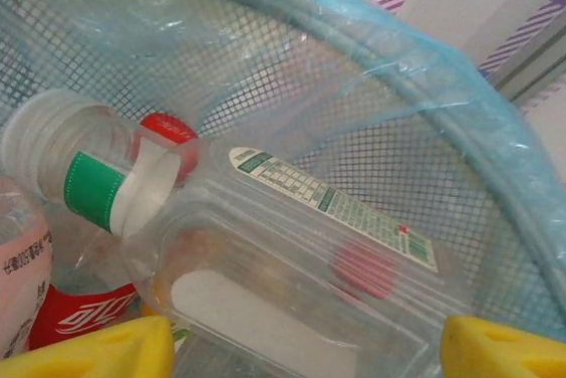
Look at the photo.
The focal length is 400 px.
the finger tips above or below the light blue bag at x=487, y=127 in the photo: below
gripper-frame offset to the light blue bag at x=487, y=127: 65 millimeters to the right / 30 millimeters up / 70 millimeters forward
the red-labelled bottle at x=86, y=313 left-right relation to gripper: left
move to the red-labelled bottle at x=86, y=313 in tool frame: 106 millimeters to the left / 66 millimeters down / 76 millimeters forward
